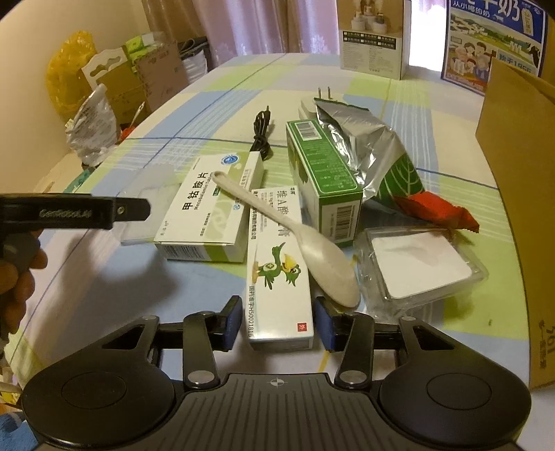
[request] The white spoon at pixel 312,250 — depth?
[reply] 16.3 cm
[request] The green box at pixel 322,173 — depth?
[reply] 16.8 cm
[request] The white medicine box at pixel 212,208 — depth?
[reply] 20.6 cm
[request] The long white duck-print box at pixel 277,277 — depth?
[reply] 15.8 cm
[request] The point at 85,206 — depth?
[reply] 13.3 cm
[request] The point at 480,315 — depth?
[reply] 14.2 cm
